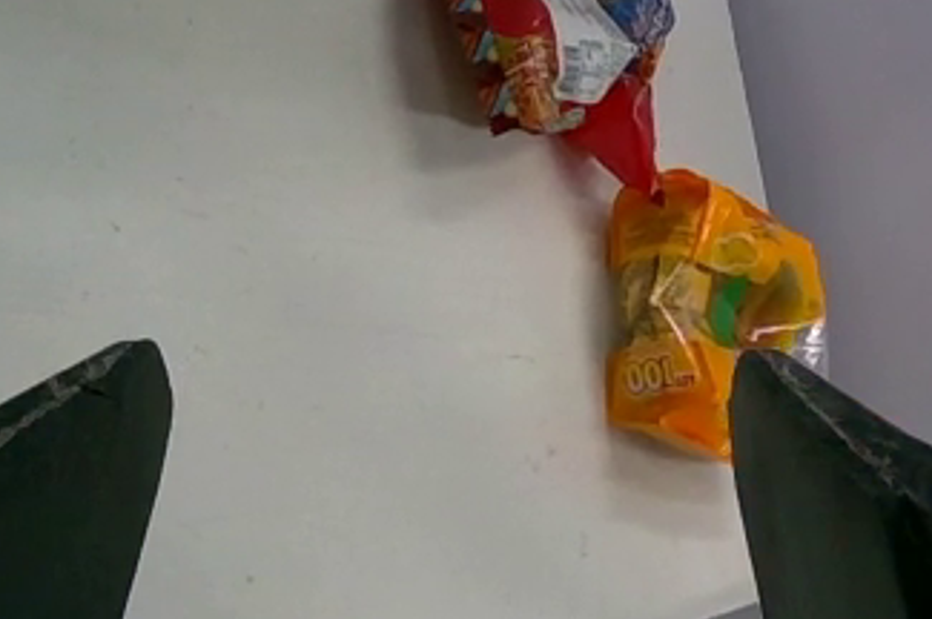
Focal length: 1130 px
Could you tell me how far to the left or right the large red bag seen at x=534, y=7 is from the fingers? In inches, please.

right 1.1 inches

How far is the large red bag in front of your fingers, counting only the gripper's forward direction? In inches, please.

13.7 inches

